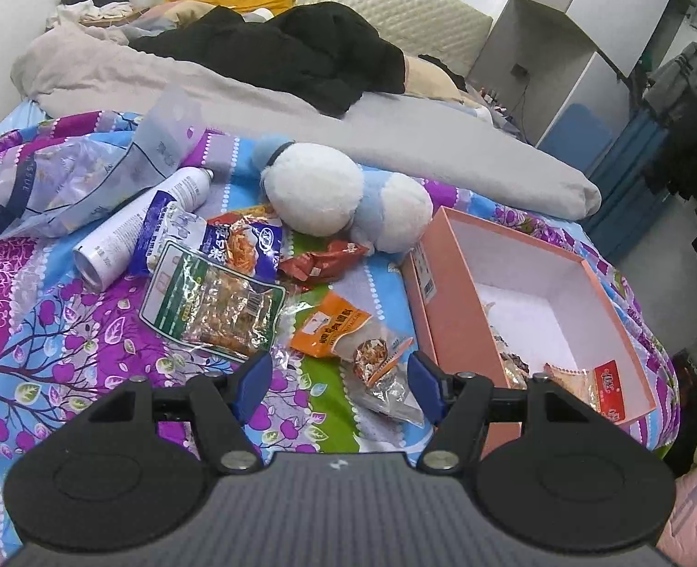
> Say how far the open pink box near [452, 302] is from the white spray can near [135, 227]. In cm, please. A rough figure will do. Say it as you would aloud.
Thirty-six centimetres.
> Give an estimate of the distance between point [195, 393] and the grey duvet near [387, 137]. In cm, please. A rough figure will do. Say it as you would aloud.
Sixty-six centimetres.
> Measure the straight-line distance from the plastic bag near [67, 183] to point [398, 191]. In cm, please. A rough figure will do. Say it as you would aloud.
Forty-five centimetres.
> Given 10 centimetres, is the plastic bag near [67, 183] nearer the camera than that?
No.
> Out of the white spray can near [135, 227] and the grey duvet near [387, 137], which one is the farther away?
The grey duvet.
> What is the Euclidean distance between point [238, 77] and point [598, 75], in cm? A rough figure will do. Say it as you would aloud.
Two hundred seven centimetres.
